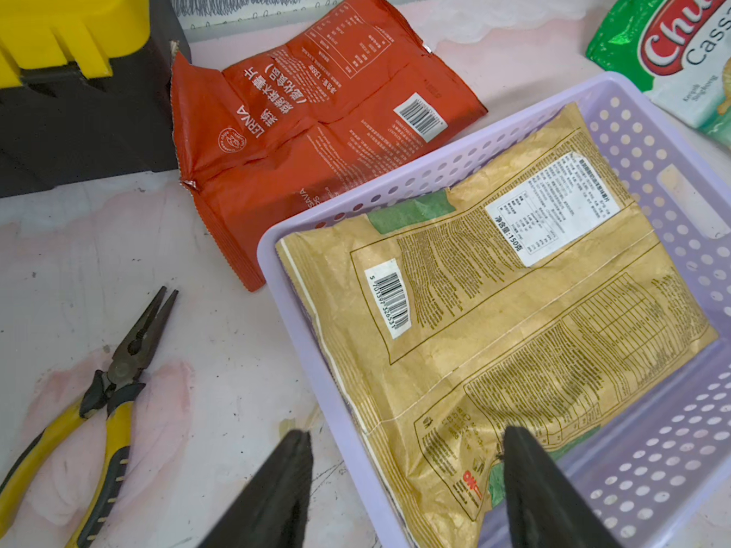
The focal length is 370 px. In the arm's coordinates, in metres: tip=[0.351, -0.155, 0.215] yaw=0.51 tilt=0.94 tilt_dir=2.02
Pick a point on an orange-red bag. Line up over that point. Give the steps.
Orange-red bag: at (335, 106)
Where the gripper would land: (388, 443)
Offset right in the picture ≈ -0.055 m
Offset up in the picture ≈ 0.278 m
Picture right, in the arm's axes = (cos(yaw), sin(yaw)) = (cos(0.51), sin(0.51)) = (0.873, 0.488)
Picture up, in the arm's axes = (-sin(yaw), cos(yaw)) = (-0.488, 0.873)
Move = offset right × picture right + offset up × picture up = -0.055 × (0.873, 0.488) + 0.278 × (-0.488, 0.873) = (-0.184, 0.216) m
Goal = tip + move = (0.351, -0.155) + (-0.184, 0.216) = (0.167, 0.061) m
Length of the move = √((-0.184)² + 0.216²) = 0.284 m
Lined up already (within 0.02 m)? 0.284 ≥ 0.02, so no
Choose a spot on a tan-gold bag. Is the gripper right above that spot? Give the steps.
Tan-gold bag: at (499, 301)
Where the gripper would land: (388, 443)
Offset right in the picture ≈ 0.081 m
Offset up in the picture ≈ 0.087 m
Picture right, in the arm's axes = (cos(yaw), sin(yaw)) = (cos(0.51), sin(0.51)) = (0.873, 0.488)
Picture up, in the arm's axes = (-sin(yaw), cos(yaw)) = (-0.488, 0.873)
Move = offset right × picture right + offset up × picture up = 0.081 × (0.873, 0.488) + 0.087 × (-0.488, 0.873) = (0.028, 0.115) m
Goal = tip + move = (0.351, -0.155) + (0.028, 0.115) = (0.379, -0.040) m
Length of the move = √(0.028² + 0.115²) = 0.118 m
Lined up (within 0.02 m)? 0.118 ≥ 0.02, so no
